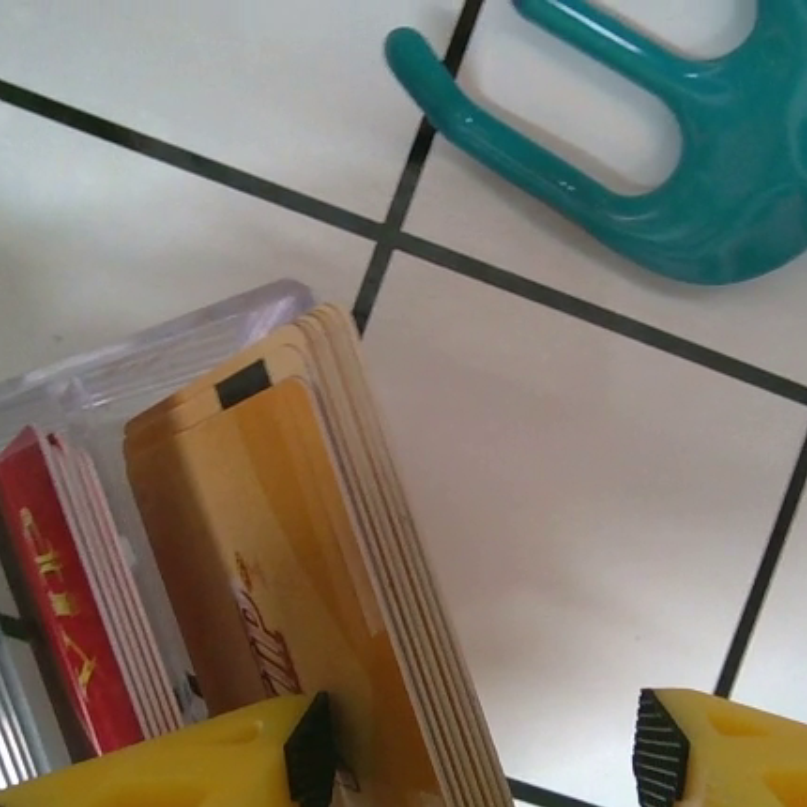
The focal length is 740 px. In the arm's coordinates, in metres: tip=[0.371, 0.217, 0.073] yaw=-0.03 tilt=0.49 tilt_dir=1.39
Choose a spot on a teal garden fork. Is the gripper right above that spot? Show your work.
Teal garden fork: pixel (714, 132)
Where the gripper would land: (457, 630)
Offset right in the picture ≈ 0.053 m
Offset up in the picture ≈ 0.101 m
Picture right, in the arm's axes = (cos(yaw), sin(yaw)) = (cos(-0.03), sin(-0.03)) = (1.000, -0.030)
Picture up, in the arm's axes = (-sin(yaw), cos(yaw)) = (0.030, 1.000)
Move = offset right × picture right + offset up × picture up = 0.053 × (1.000, -0.030) + 0.101 × (0.030, 1.000) = (0.056, 0.099) m
Goal = tip + move = (0.371, 0.217) + (0.056, 0.099) = (0.427, 0.316) m
Distance to move = √(0.056² + 0.099²) = 0.114 m
Lined up (within 0.02 m)? 0.114 ≥ 0.02, so no
